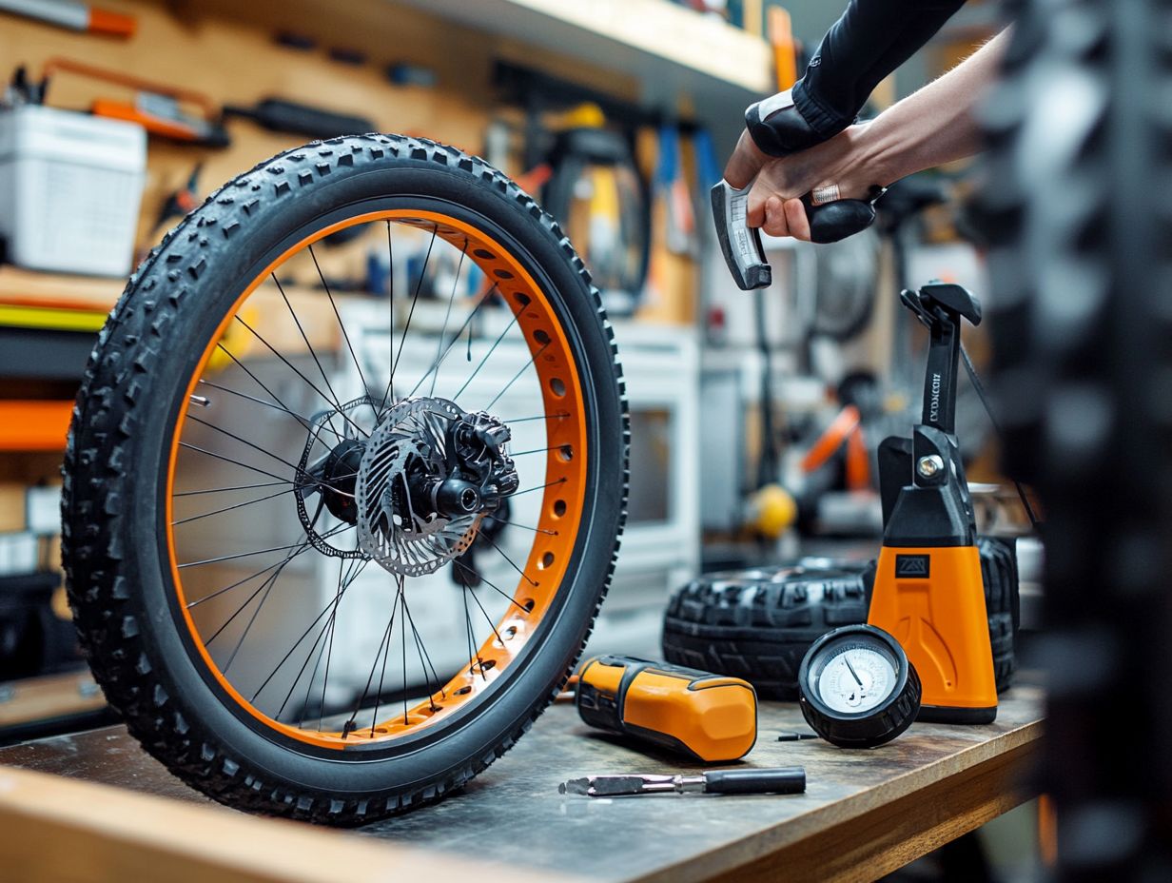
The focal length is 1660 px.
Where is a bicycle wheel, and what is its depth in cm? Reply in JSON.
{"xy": [344, 482], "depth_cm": 138.2}
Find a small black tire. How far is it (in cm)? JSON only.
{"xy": [808, 611], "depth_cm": 167.3}
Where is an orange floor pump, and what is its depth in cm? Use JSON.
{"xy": [934, 536], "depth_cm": 155.7}
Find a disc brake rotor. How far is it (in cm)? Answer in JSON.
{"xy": [428, 483], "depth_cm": 139.4}
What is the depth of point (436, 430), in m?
1.417
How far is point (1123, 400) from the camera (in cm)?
91.9
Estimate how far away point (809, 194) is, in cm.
164.1
